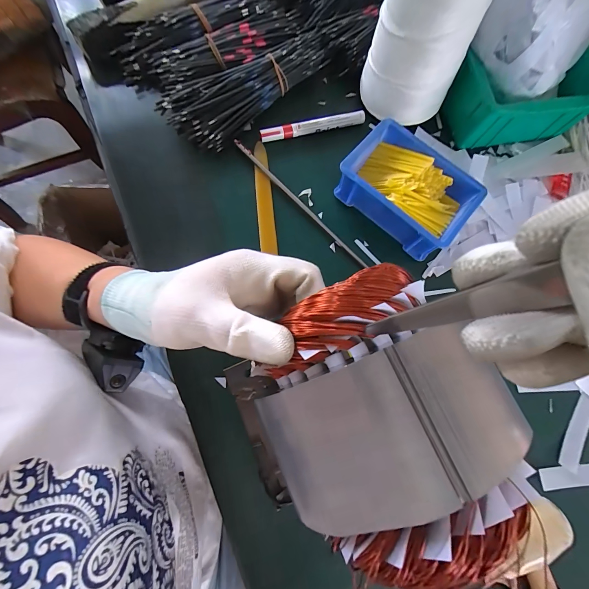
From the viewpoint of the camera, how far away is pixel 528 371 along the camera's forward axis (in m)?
0.088

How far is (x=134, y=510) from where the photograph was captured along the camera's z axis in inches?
7.83

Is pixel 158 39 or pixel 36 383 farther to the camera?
pixel 158 39

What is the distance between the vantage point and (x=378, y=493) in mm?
129

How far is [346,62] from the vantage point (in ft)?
1.291

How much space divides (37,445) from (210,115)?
1.180 feet

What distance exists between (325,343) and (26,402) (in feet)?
0.606

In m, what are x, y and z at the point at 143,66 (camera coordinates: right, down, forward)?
(-0.197, -0.297, 0.379)

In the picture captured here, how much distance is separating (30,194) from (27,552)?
56.39 inches

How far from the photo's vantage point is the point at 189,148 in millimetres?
362

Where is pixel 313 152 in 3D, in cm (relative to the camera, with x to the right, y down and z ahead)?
(2.5, -18.8, 38.6)

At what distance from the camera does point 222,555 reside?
0.429m

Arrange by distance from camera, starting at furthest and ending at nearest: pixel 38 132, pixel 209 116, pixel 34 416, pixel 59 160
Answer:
pixel 38 132, pixel 59 160, pixel 209 116, pixel 34 416

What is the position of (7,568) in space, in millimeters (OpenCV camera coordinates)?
(-138, 132, 140)

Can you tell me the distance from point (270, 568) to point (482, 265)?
1.389ft

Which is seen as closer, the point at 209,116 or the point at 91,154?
the point at 209,116

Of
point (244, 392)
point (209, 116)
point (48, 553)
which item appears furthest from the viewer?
point (209, 116)

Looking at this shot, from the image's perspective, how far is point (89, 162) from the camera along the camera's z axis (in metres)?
1.132

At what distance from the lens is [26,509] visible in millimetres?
157

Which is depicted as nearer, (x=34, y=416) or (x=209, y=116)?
(x=34, y=416)

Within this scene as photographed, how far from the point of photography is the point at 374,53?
1.147 ft

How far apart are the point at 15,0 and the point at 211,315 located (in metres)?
1.037

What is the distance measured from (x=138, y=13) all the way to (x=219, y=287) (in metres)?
0.446
